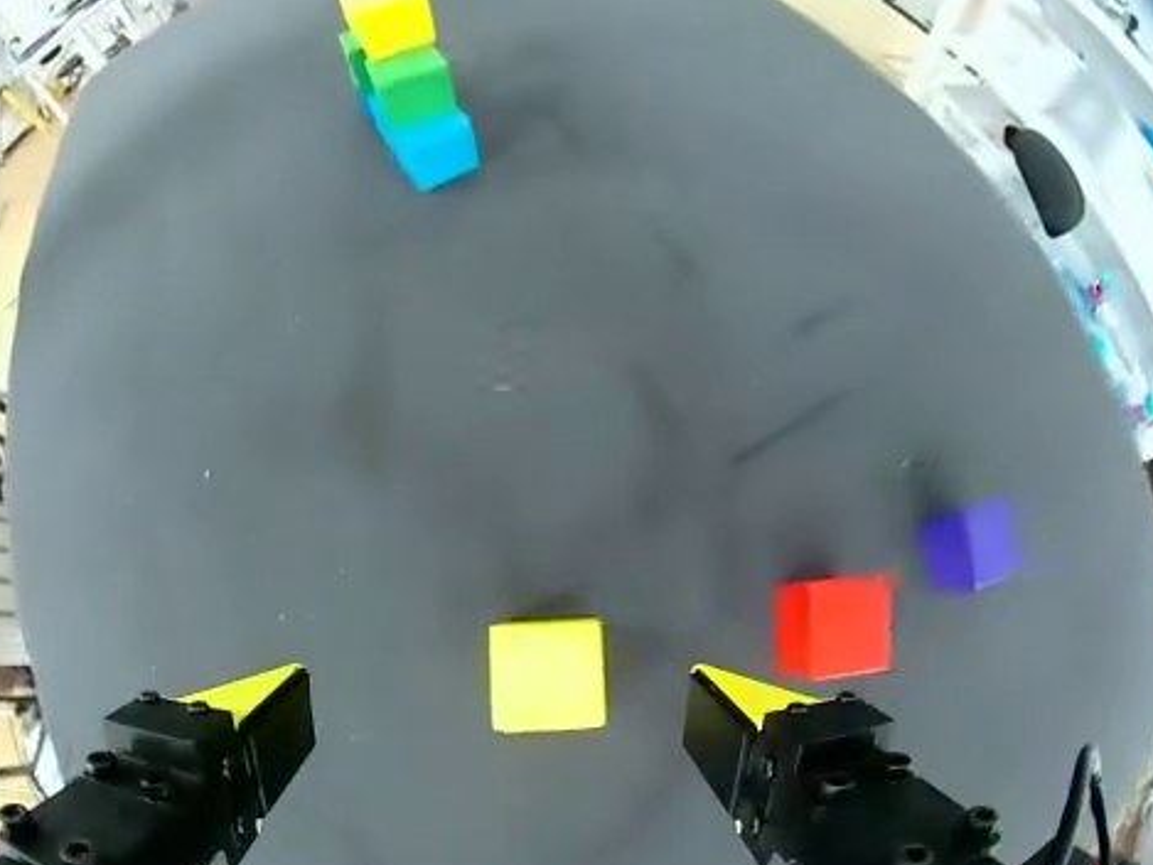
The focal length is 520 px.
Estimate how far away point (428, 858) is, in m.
0.153
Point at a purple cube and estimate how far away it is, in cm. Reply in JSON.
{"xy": [957, 568], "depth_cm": 13.5}
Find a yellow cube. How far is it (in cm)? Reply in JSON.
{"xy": [546, 662], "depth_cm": 13.5}
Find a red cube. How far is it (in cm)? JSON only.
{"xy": [832, 620], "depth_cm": 12.9}
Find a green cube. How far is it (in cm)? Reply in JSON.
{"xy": [411, 84], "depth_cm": 16.0}
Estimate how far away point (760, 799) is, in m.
0.070
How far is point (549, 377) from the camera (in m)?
0.185
